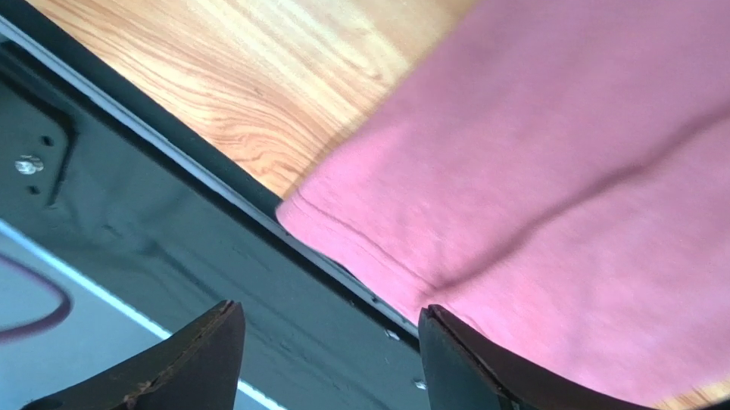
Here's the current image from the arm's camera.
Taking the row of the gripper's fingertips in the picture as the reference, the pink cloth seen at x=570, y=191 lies above it.
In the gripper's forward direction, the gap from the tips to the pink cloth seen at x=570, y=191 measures 71 millimetres.
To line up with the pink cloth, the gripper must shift right.
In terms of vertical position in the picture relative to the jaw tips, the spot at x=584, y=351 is further down.
